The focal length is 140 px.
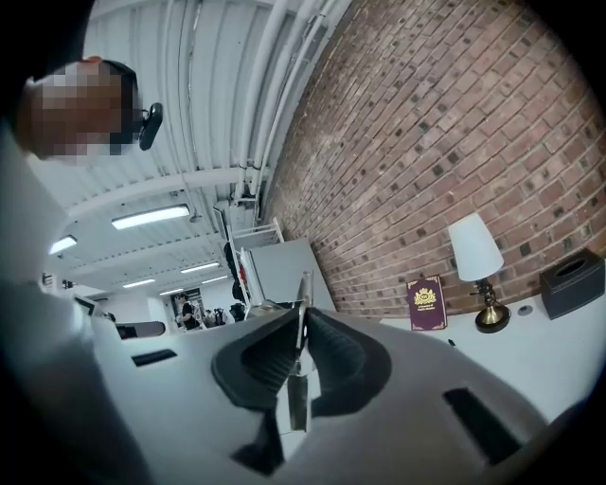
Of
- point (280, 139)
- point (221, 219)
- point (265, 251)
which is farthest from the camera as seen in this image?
point (221, 219)

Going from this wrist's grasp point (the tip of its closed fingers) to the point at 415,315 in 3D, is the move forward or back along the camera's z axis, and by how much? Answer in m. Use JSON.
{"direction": "forward", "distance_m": 0.390}

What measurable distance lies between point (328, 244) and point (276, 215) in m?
1.077

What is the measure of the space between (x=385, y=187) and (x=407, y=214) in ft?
0.558

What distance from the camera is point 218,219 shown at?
2.370 m

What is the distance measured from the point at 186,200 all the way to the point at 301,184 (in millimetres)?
2039

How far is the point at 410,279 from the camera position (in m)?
0.596

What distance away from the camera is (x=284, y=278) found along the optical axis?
1017mm

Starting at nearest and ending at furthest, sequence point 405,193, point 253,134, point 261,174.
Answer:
point 405,193 → point 253,134 → point 261,174

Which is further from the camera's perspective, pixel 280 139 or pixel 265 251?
pixel 280 139

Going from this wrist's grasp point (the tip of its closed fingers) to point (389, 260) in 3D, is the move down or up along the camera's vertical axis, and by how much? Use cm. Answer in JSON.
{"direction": "down", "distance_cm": 5.6}

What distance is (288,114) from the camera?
1121 mm

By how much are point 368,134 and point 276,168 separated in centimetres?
132.5

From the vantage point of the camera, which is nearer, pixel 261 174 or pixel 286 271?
pixel 286 271

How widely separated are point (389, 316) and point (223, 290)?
19.035ft

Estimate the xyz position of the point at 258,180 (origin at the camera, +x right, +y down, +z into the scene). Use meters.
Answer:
(-0.577, -0.759, 1.721)

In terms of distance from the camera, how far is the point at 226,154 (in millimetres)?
1591

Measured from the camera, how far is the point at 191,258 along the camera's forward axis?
3.882 metres

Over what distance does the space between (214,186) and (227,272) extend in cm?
369.6

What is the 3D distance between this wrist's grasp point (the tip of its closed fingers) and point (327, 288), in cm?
109.0

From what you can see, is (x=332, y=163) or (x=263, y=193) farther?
(x=263, y=193)

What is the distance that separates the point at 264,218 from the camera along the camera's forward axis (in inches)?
100.33

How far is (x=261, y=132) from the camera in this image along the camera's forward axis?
3.726 ft

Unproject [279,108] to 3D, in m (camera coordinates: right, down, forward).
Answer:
(-0.205, -1.120, 0.962)

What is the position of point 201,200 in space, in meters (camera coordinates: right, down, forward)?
(-1.774, -0.675, 2.121)

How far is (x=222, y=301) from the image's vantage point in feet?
16.050

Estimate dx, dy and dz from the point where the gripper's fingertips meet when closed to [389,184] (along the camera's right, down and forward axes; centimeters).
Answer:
(41.7, -31.6, 49.3)
